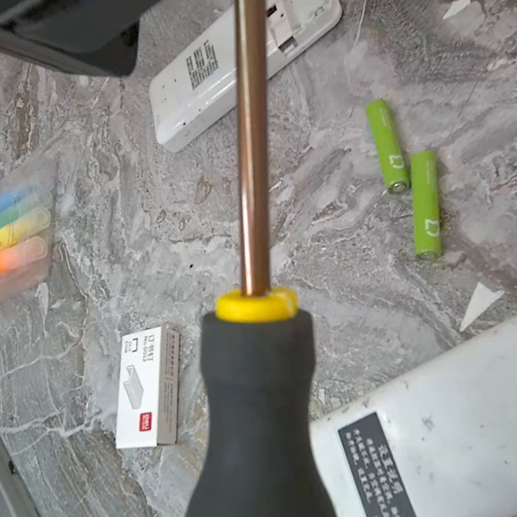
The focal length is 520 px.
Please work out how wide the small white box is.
33 mm
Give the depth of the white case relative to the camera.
166 mm
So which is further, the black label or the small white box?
The small white box
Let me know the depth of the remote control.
308 mm
